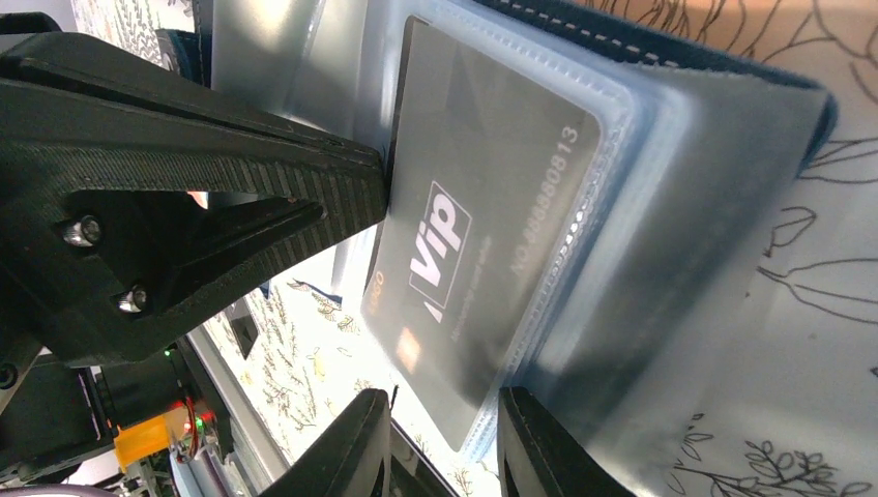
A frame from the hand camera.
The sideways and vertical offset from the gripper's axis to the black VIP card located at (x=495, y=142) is 7 mm right and 56 mm up.
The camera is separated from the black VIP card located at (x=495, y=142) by 77 mm.
